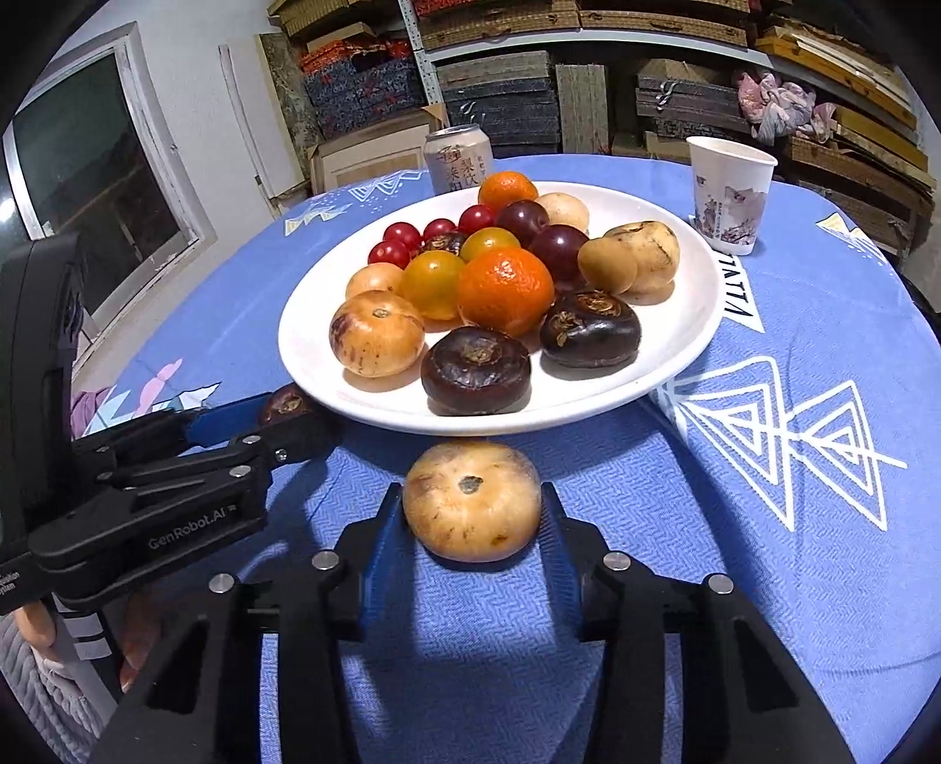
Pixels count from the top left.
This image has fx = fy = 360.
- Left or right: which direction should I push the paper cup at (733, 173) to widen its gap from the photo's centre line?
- right
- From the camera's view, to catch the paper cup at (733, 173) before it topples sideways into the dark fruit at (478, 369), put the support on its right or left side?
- left
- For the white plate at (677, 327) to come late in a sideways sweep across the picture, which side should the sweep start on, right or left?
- left
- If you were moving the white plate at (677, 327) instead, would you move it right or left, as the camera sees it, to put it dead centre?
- left
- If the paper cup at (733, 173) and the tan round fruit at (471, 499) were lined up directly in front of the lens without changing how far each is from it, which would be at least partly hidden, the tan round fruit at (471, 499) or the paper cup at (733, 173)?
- the paper cup
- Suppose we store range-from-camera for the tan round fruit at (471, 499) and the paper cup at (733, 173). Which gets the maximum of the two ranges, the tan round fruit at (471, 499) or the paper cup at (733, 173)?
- the paper cup
